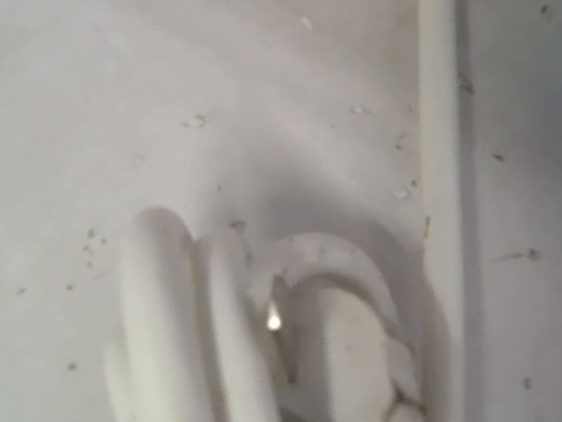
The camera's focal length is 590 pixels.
Question: At what distance from the camera does pixel (x=228, y=48) appear in m?
Answer: approx. 0.121 m

Question: Need depth of pixel (x=488, y=218) from the camera. In m, please.
Answer: approx. 0.116 m

Question: What's the depth of pixel (x=522, y=421) in this frame in m?
Answer: approx. 0.108 m

